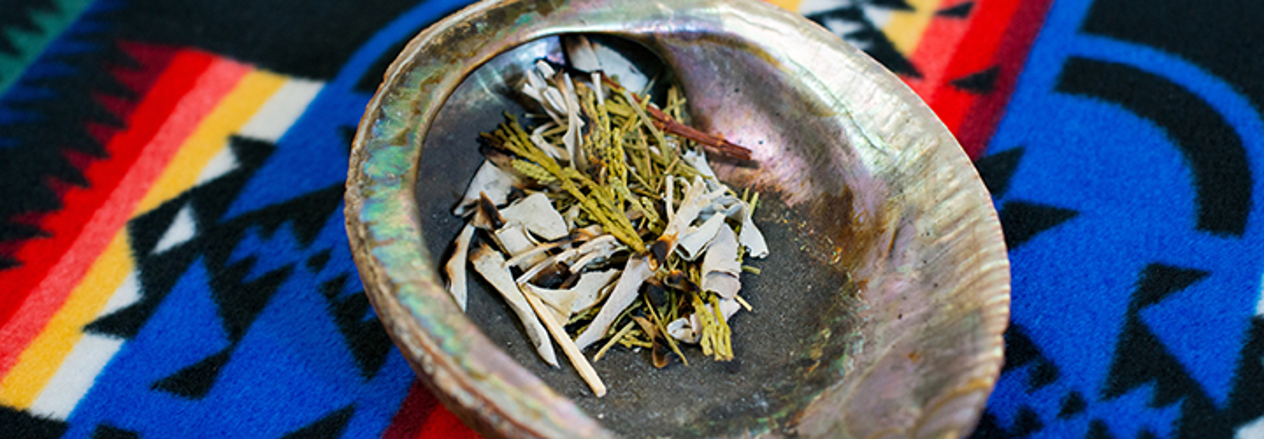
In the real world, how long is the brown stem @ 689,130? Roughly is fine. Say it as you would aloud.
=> Four centimetres.
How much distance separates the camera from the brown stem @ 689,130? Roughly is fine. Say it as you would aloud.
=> Twenty centimetres.
